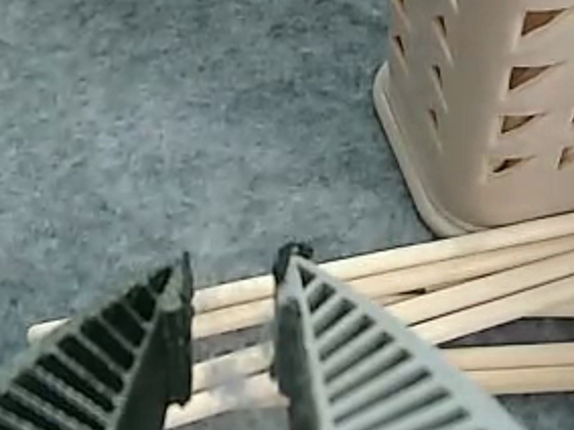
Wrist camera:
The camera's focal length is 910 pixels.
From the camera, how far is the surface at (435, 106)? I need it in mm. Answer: 217mm from the camera.
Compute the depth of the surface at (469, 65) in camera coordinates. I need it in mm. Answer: Maybe 191mm.
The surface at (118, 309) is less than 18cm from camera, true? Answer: Yes
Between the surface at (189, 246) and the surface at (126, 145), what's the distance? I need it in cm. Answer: Close to 4.1cm.
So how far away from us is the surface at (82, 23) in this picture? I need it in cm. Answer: It's roughly 29.3cm from the lens.
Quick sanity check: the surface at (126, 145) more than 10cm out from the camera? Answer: Yes
